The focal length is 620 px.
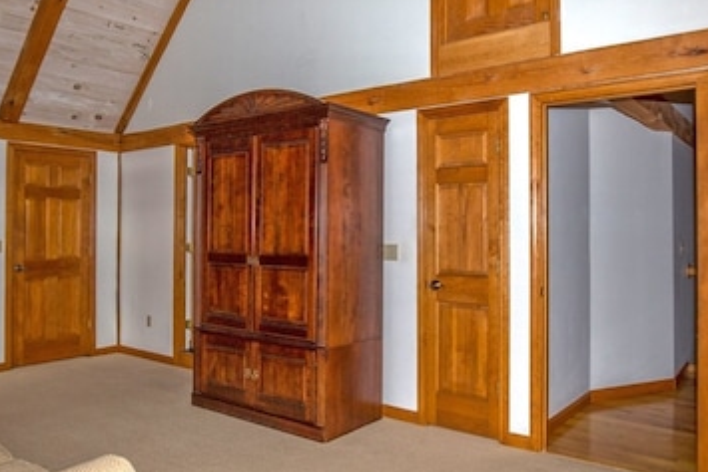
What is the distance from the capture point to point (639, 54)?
333 centimetres

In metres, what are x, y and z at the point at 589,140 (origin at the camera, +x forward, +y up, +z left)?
(4.83, 0.74, -1.80)

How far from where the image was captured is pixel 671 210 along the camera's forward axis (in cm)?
540

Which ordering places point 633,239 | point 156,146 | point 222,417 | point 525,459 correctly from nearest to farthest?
point 525,459
point 222,417
point 633,239
point 156,146

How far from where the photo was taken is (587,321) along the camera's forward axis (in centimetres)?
479

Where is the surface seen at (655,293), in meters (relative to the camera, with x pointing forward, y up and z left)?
(5.26, -0.47, -2.46)

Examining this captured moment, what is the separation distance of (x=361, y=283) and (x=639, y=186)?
2627 mm

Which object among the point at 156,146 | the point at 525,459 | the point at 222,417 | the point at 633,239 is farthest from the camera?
the point at 156,146

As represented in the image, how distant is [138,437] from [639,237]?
4.06 meters

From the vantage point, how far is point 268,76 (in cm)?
511

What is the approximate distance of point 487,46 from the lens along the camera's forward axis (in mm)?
3873

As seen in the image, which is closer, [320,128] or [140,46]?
[320,128]

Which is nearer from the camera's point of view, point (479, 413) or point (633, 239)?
point (479, 413)

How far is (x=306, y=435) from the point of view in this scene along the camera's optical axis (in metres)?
3.86

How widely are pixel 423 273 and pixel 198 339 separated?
168 cm

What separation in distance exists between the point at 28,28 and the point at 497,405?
4.70 m

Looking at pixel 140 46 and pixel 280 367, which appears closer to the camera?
pixel 280 367

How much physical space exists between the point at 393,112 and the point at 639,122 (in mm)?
2212

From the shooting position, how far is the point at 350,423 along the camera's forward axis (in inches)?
157

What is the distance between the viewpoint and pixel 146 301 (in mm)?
6246

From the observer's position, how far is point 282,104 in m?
3.97

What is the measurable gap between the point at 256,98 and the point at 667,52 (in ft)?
7.95

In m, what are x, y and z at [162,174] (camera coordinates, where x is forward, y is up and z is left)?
(6.11, 0.62, 1.91)
